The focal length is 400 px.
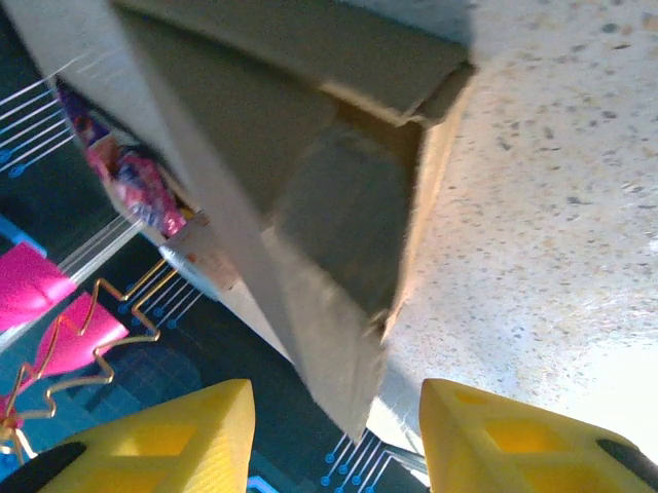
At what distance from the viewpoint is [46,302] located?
48.2 cm

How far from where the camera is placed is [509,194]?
16.0 cm

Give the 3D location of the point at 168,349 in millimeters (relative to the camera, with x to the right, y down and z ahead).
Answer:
(-327, 200, 807)

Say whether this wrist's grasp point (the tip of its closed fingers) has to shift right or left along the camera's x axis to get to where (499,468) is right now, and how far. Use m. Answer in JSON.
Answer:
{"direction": "right", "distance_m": 0.022}

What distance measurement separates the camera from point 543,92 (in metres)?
0.123

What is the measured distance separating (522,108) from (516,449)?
105 mm

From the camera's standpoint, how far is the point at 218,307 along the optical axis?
86.0 centimetres

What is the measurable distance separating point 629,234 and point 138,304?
0.837 metres

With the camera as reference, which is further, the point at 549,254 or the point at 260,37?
the point at 549,254

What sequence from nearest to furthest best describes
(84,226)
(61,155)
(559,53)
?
(559,53) → (61,155) → (84,226)

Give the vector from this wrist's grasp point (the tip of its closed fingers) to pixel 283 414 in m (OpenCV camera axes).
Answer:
(-0.100, 0.306, 0.740)

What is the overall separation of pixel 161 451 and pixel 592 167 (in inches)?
5.69

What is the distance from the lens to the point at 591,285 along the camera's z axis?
0.167 metres

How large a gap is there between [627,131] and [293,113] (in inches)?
3.94

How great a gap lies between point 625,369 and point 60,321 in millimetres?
566

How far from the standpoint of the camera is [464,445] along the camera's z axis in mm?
64

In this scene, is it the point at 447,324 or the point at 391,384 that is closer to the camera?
the point at 447,324

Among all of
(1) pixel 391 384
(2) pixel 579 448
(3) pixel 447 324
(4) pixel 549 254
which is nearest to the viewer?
(2) pixel 579 448

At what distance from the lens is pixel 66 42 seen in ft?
1.084

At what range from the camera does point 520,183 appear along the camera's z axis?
0.500 feet

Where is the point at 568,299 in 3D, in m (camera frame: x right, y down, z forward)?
(0.108, 0.022, 0.182)

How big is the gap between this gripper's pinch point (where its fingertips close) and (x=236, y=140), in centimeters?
8.5

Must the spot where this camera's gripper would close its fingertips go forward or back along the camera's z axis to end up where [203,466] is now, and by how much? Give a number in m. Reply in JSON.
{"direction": "back", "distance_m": 0.032}

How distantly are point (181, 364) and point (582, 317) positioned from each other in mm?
774

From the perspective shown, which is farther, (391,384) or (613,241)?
(391,384)

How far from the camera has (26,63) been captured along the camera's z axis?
41.1 centimetres

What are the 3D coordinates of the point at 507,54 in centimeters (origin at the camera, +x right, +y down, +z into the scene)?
(5.4, -6.0, 12.2)
